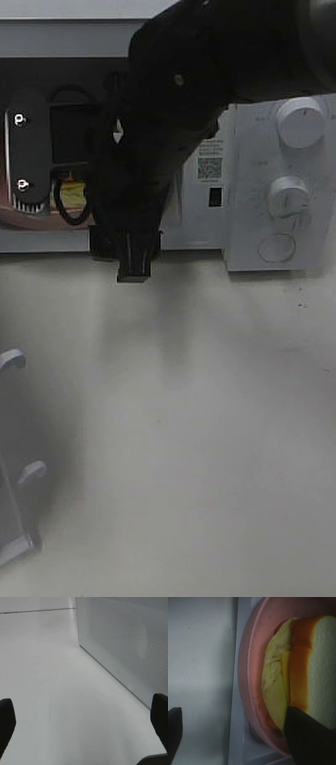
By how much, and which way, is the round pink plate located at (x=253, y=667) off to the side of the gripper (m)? 0.024 meters right
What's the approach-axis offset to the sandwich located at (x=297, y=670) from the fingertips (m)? 0.085 meters
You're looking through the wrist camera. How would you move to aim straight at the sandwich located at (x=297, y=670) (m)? 0.074 meters right, 0.005 meters up
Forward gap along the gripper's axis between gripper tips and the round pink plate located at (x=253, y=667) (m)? 0.089 meters
